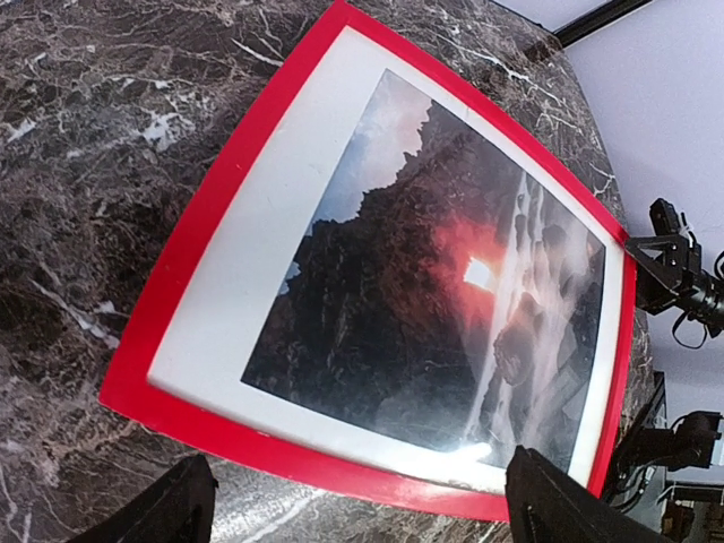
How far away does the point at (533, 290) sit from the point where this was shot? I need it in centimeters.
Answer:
31.7 cm
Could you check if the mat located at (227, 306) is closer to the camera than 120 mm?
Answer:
nope
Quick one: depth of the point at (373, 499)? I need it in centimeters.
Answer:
22.0 cm
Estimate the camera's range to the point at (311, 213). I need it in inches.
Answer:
9.4 in
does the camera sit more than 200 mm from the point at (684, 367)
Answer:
yep
